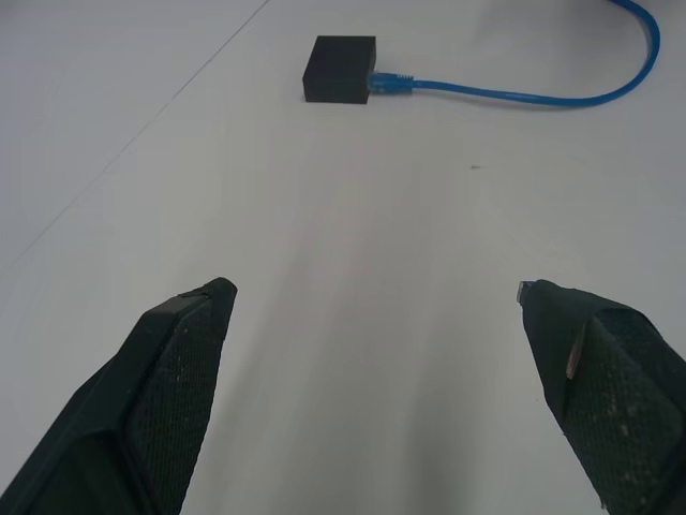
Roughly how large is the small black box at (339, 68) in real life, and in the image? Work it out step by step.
Real span ≈ 4.3 cm
Endpoints: (307, 67), (371, 70)
Span in the image = √((371 - 307)² + (70 - 67)²) = 64 px
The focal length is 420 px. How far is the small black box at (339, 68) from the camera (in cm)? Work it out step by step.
Depth = focal length · real span / span in the image = 420 · 4.3 / 64 = 28.2 cm
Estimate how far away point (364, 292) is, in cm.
19.7
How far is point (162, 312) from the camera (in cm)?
7.6
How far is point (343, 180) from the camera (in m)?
0.237
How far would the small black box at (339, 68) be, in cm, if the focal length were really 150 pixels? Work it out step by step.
Depth = focal length · real span / span in the image = 150 · 4.3 / 64 = 10.1 cm
